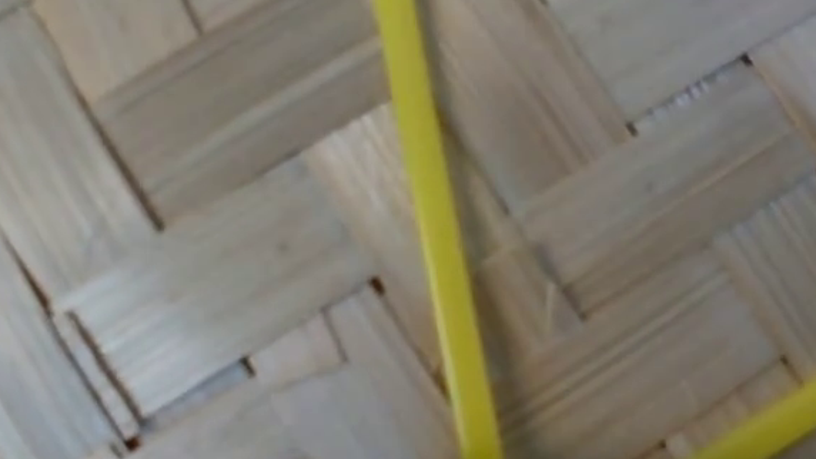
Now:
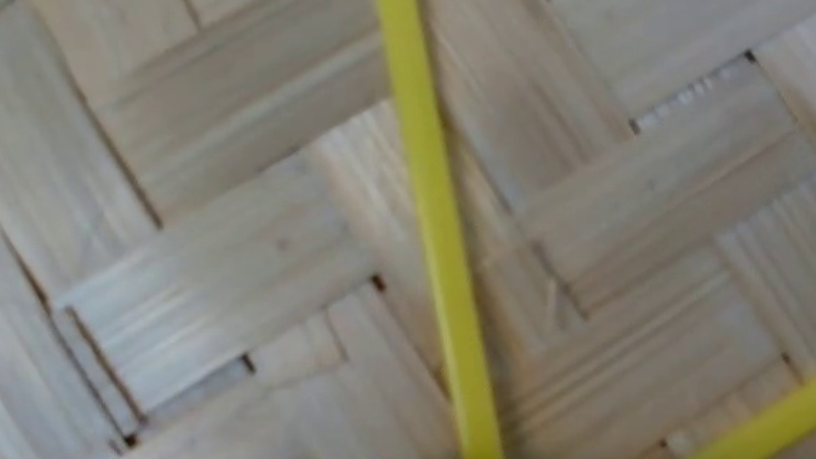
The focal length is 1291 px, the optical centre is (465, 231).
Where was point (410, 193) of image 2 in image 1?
moved
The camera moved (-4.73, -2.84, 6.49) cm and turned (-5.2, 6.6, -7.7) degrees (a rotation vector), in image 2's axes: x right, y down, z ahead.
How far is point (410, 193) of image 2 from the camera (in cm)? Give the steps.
Same point in image 1: it moved, so can't triangulate
Estimated depth ≈ 14.2 cm
